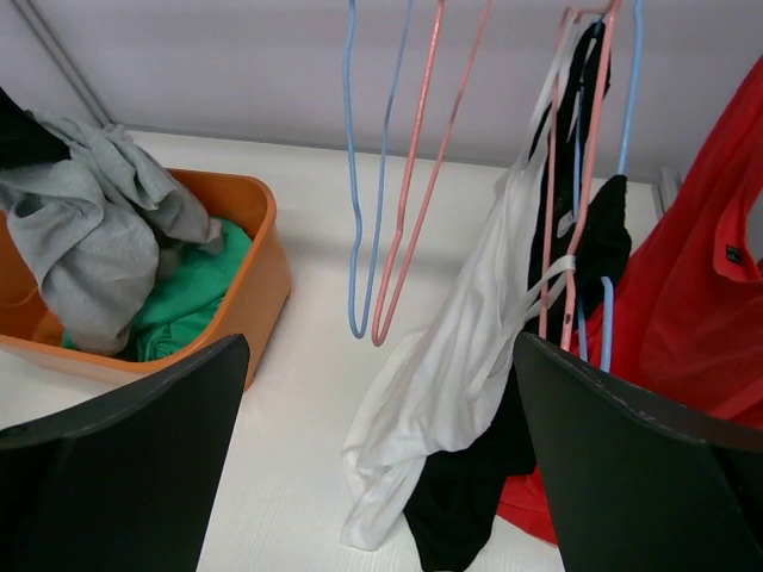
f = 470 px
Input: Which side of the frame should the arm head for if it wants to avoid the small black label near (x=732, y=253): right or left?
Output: left
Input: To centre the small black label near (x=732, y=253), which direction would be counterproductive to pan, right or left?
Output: left
